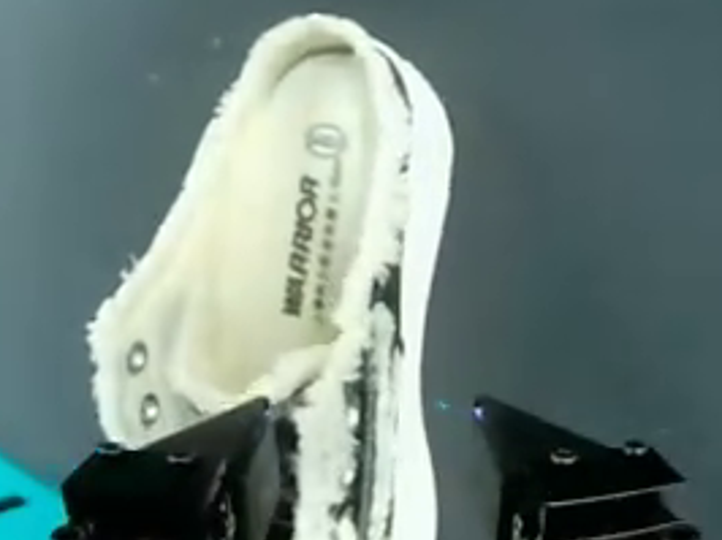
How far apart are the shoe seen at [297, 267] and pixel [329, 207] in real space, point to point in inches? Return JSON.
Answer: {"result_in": 0.9}
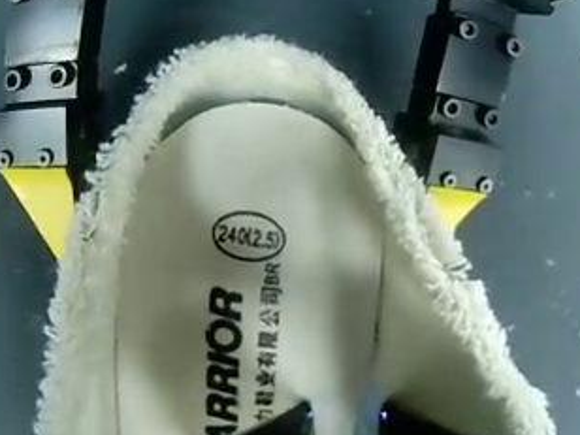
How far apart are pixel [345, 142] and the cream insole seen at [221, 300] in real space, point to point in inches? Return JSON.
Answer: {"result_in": 1.9}
